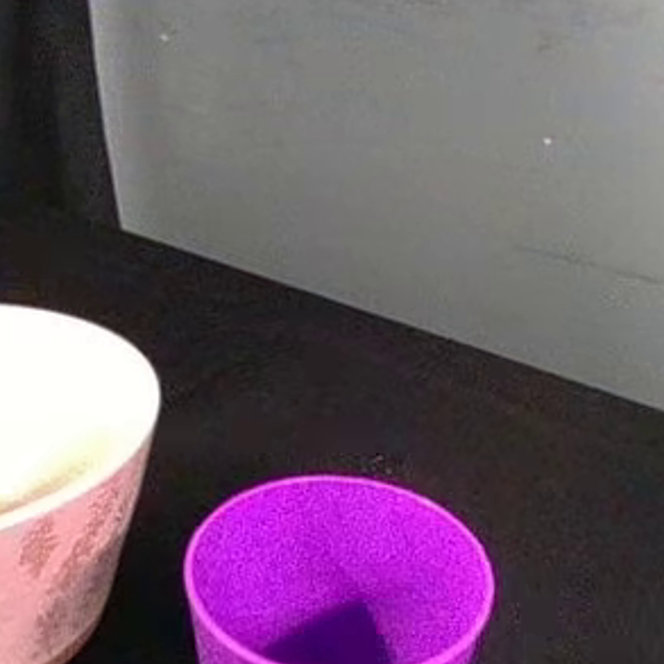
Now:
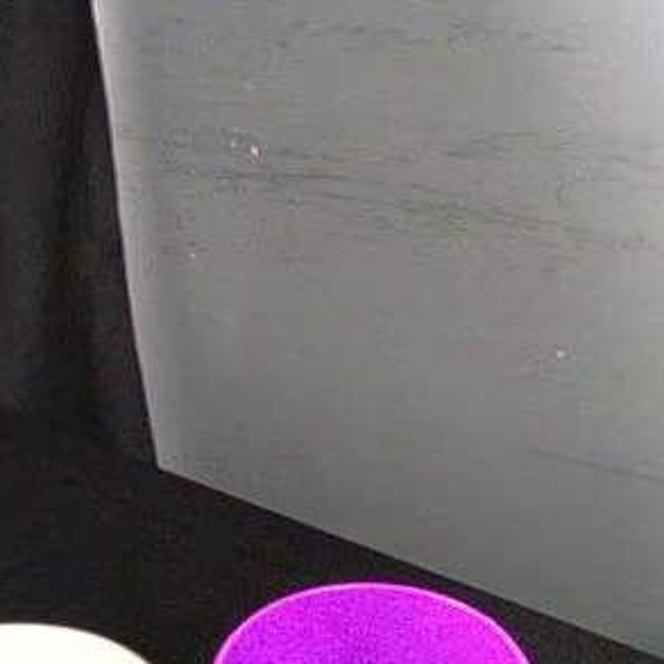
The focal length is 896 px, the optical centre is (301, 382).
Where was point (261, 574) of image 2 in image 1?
[233, 323]
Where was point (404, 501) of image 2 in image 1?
[378, 301]
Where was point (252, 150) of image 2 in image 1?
out of view
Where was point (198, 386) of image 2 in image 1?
[169, 183]
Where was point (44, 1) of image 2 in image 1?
out of view
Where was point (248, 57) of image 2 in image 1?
out of view
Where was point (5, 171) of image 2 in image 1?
out of view
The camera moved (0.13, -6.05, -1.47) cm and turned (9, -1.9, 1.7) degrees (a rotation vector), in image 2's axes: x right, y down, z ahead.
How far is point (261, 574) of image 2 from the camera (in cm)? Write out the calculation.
In image 1: (233, 323)
Lens distortion: small
With the camera's turn undone = (233, 323) rotated by (-9, 1.9, -1.7) degrees = (263, 466)
Parallax in y = 466 - 574 = -108 px
Pixels from centre = 466 - 382 = 84 px
Depth = (focal length * move down - pixels from centre * move ahead) / parallax = (896 * (-6.05) - 84 * (-1.47)) / (-108) = (-5420.8 - (-123.48)) / (-108) = -5297.32 / (-108) = 49.0 cm
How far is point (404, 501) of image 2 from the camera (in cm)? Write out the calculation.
In image 1: (378, 301)
Lens distortion: small
With the camera's turn undone = (378, 301) rotated by (-9, 1.9, -1.7) degrees = (408, 439)
Parallax in y = 439 - 501 = -62 px
Pixels from centre = 439 - 382 = 57 px
Depth = (focal length * move down - pixels from centre * move ahead) / parallax = (896 * (-6.05) - 57 * (-1.47)) / (-62) = (-5420.8 - (-83.79)) / (-62) = -5337.01 / (-62) = 86.1 cm
